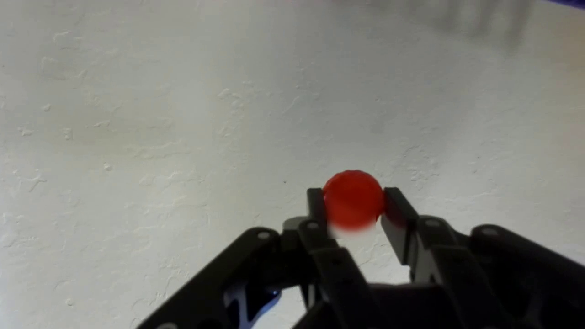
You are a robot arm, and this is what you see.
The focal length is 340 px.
How far away from the viewer does the round orange-red chip at (353, 199) sit? Report lengths in meters.
Answer: 0.156
Estimate the distance from the camera to point (62, 34). Report lengths in meters.
Answer: 0.306
Could you tell me how far apart the round orange-red chip at (353, 199) and point (451, 240) really are? Report lengths in meters.
Answer: 0.049
